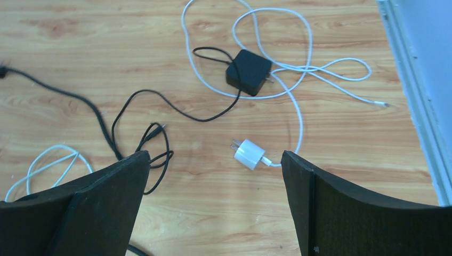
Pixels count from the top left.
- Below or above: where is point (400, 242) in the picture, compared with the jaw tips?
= below
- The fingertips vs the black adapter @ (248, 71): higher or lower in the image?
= lower
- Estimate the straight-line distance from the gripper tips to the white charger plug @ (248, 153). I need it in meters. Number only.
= 0.18
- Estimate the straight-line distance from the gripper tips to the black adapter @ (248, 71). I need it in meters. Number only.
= 0.27
